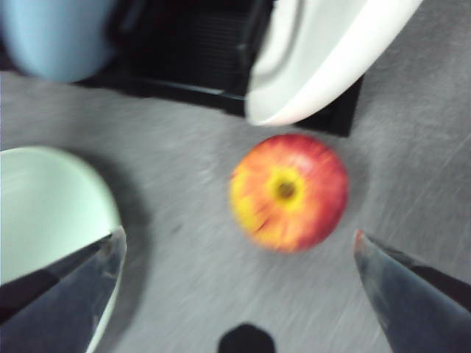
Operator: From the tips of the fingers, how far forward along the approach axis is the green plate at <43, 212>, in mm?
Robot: 133 mm
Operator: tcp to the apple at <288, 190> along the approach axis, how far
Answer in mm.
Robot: 52 mm
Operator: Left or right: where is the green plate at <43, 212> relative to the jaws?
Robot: left
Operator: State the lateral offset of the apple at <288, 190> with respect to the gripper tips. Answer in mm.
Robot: 26 mm right
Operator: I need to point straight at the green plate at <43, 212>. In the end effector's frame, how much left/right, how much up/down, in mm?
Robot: 164 mm left / 56 mm down
